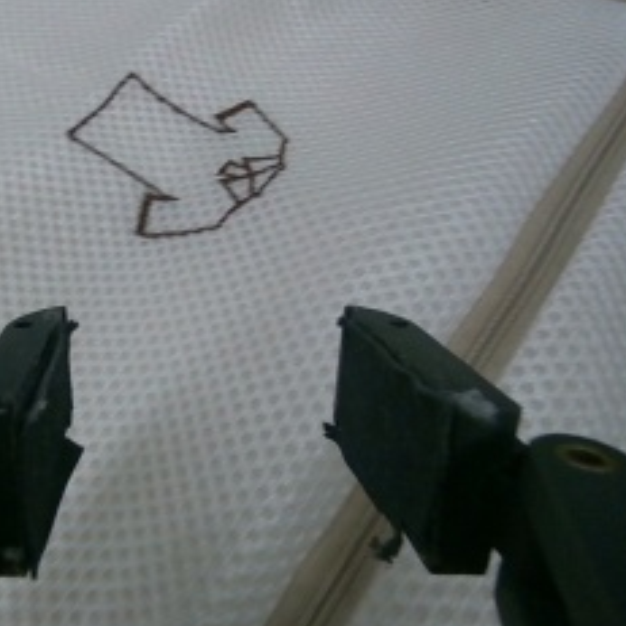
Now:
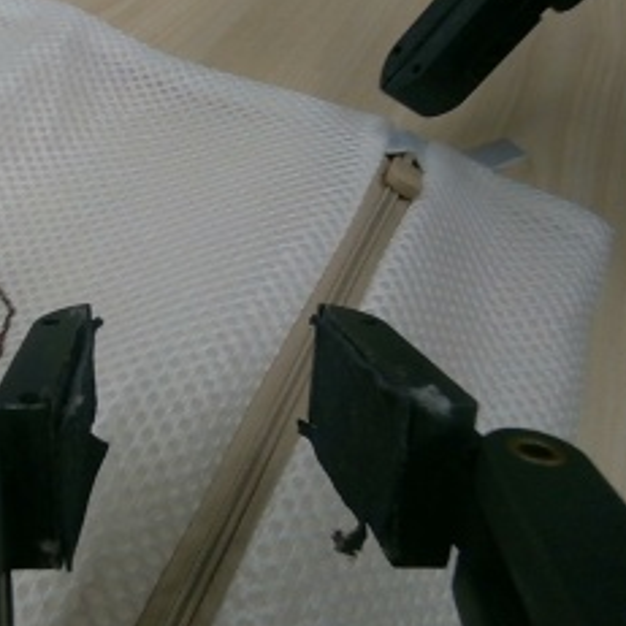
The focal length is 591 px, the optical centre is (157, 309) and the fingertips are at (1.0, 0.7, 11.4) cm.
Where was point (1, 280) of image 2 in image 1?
[271, 116]
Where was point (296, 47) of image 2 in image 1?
out of view
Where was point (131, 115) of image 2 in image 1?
out of view
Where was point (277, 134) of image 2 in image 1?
[526, 19]
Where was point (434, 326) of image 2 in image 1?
out of view
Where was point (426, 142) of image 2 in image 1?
out of view
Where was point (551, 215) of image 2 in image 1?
out of view
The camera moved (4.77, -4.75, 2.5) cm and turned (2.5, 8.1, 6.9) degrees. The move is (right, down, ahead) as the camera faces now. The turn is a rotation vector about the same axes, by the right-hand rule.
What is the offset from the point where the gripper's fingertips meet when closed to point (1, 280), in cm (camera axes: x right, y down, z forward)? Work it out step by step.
In image 1: (271, 116)
Lens distortion: small
With the camera's turn undone = (271, 116) rotated by (-2.5, -8.1, -6.9) degrees = (164, 140)
Parallax in x = 164 − 1 = 163 px
Pixels from centre = 164 − 157 = 7 px
Depth = (focal length × move right − pixels from centre × move ahead) ÷ parallax = (591 × 4.77 − 7 × 2.5) ÷ 163 = (2819.07 − 17.5) ÷ 163 = 2801.57 ÷ 163 = 17.2 cm
Right of the camera = (x − centre x) × depth ÷ focal length = (1 − 157) × 17.2 ÷ 591 = -4.5 cm
Down from the camera = (y − centre y) × depth ÷ focal length = (280 − 309) × 17.2 ÷ 591 = -0.8 cm
From the fingertips = (right, down, depth) − fingertips = (-4.5, -0.8, 17.2) − (1.0, 0.7, 11.4) = (-5.5, -1.5, 5.8) cm
Between the fingers? no
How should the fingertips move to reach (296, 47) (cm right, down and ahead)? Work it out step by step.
In image 1: out of view, so can't triangulate
Depth by eye ≈ 25.0 cm
Right of the camera = (x − centre x) × depth ÷ focal length = (296 − 157) × 25.0 ÷ 591 = 5.9 cm
Down from the camera = (y − centre y) × depth ÷ focal length = (47 − 309) × 25.0 ÷ 591 = -11.1 cm
From the fingertips = (right, down, depth) − fingertips = (5.9, -11.1, 25.0) − (1.0, 0.7, 11.4) = (4.9, -11.8, 13.6) cm
Between the fingers? no
